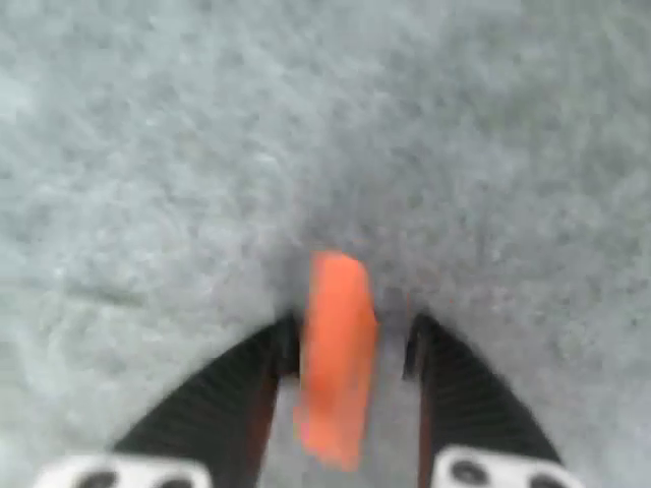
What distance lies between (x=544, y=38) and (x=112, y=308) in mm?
118

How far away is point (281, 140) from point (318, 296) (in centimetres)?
4.0

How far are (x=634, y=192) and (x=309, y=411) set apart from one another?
0.315 feet

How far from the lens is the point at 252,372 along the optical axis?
0.330 feet

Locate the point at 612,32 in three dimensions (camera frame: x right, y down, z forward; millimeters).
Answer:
(58, -41, 92)

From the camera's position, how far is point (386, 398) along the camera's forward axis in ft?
0.43

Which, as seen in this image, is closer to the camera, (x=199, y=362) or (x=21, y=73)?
(x=21, y=73)

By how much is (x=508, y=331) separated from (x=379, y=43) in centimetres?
7.8

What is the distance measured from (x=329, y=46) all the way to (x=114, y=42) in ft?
0.14

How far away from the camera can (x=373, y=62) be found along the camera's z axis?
9.6 cm

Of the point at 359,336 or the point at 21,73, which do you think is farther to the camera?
the point at 359,336

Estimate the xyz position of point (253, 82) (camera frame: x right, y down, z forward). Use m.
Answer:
(-0.014, -0.033, 0.098)

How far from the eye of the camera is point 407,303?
11.8cm

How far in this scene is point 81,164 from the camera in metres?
0.11

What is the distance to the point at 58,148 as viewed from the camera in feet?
0.34

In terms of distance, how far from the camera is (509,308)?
118 millimetres

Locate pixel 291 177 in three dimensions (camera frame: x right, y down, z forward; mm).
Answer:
(-7, -14, 106)

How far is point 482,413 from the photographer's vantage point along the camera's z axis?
8.7 centimetres

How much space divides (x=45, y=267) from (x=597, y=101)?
0.13 m

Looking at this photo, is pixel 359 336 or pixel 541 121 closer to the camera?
pixel 541 121

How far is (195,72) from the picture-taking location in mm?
98
